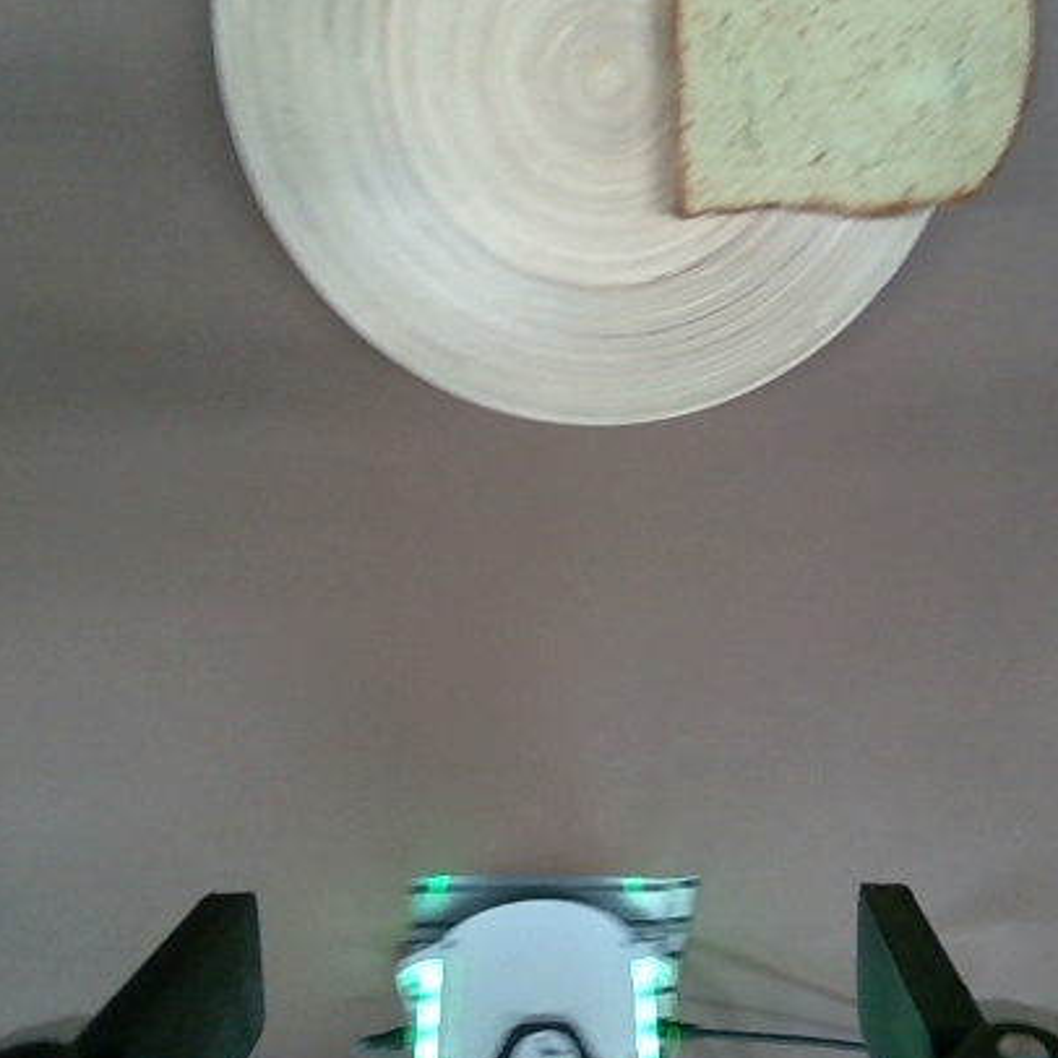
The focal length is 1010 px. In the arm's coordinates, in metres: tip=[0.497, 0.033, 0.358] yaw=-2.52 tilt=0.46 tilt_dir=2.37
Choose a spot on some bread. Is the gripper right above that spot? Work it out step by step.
Bread: at (856, 56)
Where the gripper would land: (532, 270)
Offset right in the image ≈ 0.134 m
Offset up in the image ≈ 0.090 m
Image right, in the arm's axes = (cos(yaw), sin(yaw)) = (cos(-2.52), sin(-2.52)) = (-0.813, -0.582)
Image up, in the arm's axes = (-sin(yaw), cos(yaw)) = (0.582, -0.813)
Move = offset right × image right + offset up × image up = 0.134 × (-0.813, -0.582) + 0.090 × (0.582, -0.813) = (-0.057, -0.151) m
Target = tip + move = (0.497, 0.033) + (-0.057, -0.151) = (0.440, -0.118) m
Length of the move = √((-0.057)² + (-0.151)²) = 0.161 m
Lined up (within 0.02 m)? 0.161 ≥ 0.02, so no
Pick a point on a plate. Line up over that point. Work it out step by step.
Plate: at (444, 58)
Where the gripper would land: (532, 270)
Offset right in the image ≈ -0.031 m
Offset up in the image ≈ 0.090 m
Image right, in the arm's axes = (cos(yaw), sin(yaw)) = (cos(-2.52), sin(-2.52)) = (-0.813, -0.582)
Image up, in the arm's axes = (-sin(yaw), cos(yaw)) = (0.582, -0.813)
Move = offset right × image right + offset up × image up = -0.031 × (-0.813, -0.582) + 0.090 × (0.582, -0.813) = (0.078, -0.055) m
Target = tip + move = (0.497, 0.033) + (0.078, -0.055) = (0.575, -0.022) m
Length of the move = √(0.078² + (-0.055)²) = 0.095 m
Lined up before the move (within 0.02 m)? 0.095 ≥ 0.02, so no
